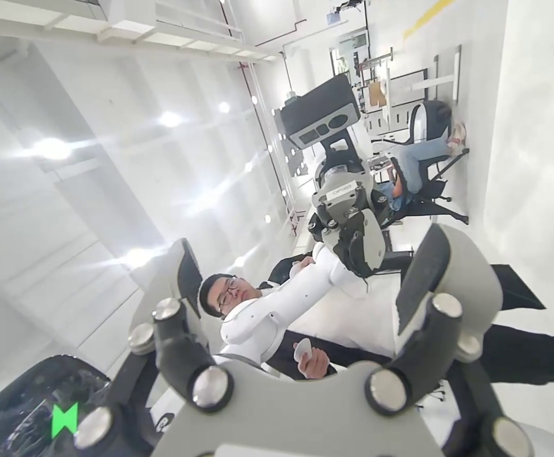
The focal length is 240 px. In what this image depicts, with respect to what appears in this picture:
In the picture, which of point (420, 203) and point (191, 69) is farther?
point (191, 69)

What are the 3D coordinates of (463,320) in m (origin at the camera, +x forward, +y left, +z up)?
(0.070, -0.061, -0.030)

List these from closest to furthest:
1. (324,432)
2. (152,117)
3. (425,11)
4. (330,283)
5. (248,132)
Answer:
(324,432)
(330,283)
(425,11)
(152,117)
(248,132)

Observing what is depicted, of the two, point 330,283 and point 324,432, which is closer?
point 324,432

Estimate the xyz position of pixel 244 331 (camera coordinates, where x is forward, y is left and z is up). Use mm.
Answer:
(553, 71, -237)

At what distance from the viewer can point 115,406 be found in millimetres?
68

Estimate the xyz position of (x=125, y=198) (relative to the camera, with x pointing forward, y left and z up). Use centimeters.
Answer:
(461.6, 276.1, 56.8)

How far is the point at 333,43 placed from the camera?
5.844 meters

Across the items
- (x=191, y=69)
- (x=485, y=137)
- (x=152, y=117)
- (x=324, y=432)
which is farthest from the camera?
(x=191, y=69)

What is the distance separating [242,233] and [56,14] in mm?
4965

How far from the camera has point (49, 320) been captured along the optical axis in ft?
12.984

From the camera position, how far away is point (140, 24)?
423.8 cm

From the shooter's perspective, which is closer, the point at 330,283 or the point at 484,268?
the point at 484,268

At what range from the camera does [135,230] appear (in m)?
4.709

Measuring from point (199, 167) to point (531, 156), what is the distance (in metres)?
6.000

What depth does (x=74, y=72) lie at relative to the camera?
163.47 inches

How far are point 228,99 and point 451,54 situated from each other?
563.2 cm

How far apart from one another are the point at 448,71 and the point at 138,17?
4.954 m

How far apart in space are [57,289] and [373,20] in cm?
820.4

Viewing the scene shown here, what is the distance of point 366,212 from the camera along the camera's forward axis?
0.187m

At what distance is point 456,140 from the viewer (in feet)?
6.601

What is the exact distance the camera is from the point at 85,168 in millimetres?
4232

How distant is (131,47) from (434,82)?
18.121 ft
